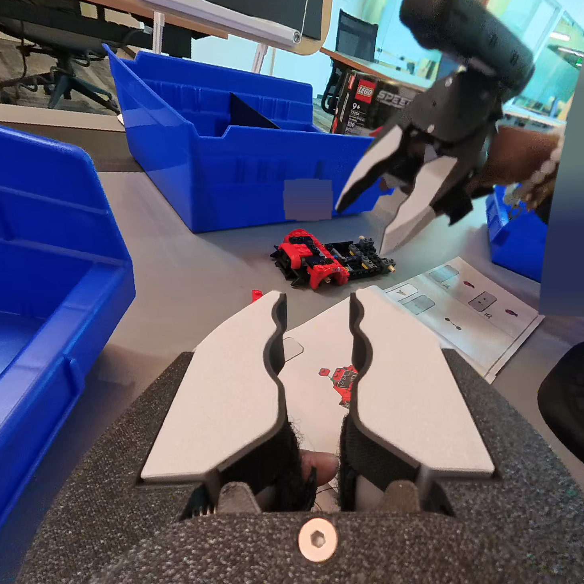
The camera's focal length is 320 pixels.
- So how far away from us is the point at (x=423, y=145) in this picture? Use millimetres. Reply in plain English.
- The range from the camera to the point at (x=423, y=145) is 296 mm.
- So how far away from us is the point at (x=308, y=332) in this picture? Use millimetres. Reply in plain English.
- The range from the camera to the point at (x=308, y=332) is 249 mm.
- So how far away from us is the point at (x=104, y=526) in this picture? Use millimetres. Reply in plain English.
- The range from the camera to the point at (x=104, y=526) is 55 mm.
